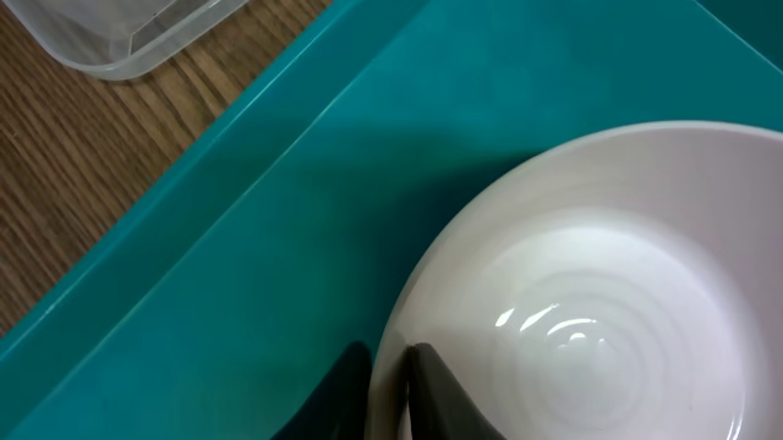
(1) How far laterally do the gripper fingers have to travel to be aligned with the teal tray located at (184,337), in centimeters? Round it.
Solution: left 6
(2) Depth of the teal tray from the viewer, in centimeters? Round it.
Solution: 12
